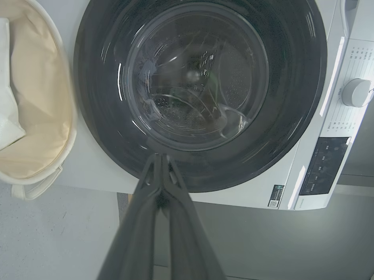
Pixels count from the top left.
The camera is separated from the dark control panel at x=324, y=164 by 450 millimetres.
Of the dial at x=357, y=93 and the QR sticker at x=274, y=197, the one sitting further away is the QR sticker.
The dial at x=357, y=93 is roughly 55 millimetres across.
